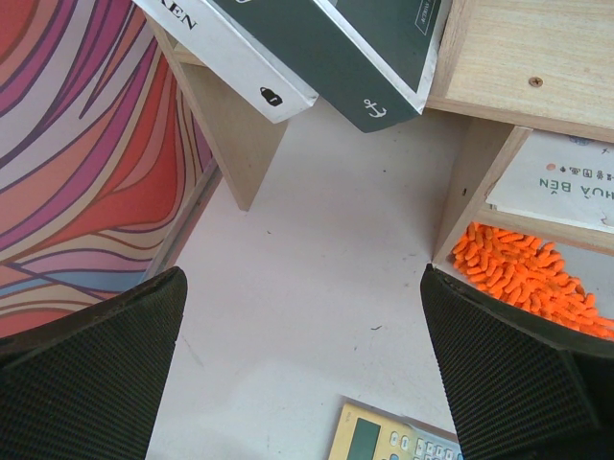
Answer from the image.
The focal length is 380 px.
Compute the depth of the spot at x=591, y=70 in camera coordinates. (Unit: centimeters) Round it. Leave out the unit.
23

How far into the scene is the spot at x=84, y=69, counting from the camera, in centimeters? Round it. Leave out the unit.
35

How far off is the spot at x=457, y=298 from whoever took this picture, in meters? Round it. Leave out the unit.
0.11

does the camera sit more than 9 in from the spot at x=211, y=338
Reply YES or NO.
YES

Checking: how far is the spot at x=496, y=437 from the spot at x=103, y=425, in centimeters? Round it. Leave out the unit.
9

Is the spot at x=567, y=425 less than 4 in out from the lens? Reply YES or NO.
YES

